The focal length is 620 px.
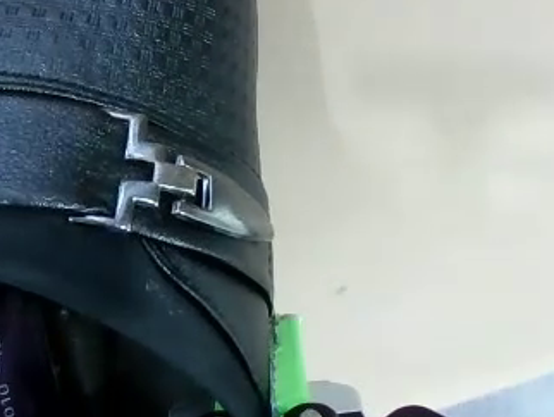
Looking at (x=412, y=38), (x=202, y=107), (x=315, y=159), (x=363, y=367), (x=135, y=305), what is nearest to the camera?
(x=135, y=305)

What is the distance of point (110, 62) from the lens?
0.10m

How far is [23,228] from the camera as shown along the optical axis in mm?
89

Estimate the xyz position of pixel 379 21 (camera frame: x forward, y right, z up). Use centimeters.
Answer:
(23.0, 3.9, 7.1)

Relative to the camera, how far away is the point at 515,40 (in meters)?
0.23

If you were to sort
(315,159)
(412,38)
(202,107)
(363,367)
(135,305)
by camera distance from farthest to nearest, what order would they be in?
(363,367), (315,159), (412,38), (202,107), (135,305)

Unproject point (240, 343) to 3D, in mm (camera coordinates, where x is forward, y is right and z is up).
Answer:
(107, -6, -23)

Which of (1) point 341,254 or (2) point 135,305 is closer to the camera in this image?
(2) point 135,305

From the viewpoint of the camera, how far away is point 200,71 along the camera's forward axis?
0.12 metres

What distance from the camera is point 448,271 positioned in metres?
0.27

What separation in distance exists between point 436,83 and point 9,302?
18.1 cm

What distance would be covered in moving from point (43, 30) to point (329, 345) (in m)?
0.22

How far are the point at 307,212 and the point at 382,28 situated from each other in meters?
0.08

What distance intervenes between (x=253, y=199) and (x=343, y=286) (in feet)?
0.54

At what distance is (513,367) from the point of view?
0.29 metres

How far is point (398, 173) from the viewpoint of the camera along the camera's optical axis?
0.25 m

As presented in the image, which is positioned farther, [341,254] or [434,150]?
[341,254]

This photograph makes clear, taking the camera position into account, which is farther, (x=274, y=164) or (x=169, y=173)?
(x=274, y=164)

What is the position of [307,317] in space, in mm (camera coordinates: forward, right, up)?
(284, 14, -50)

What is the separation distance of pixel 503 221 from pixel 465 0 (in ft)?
0.32

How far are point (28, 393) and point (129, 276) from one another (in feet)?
0.16

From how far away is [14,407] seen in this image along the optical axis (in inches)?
4.69

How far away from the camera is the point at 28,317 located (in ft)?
0.40
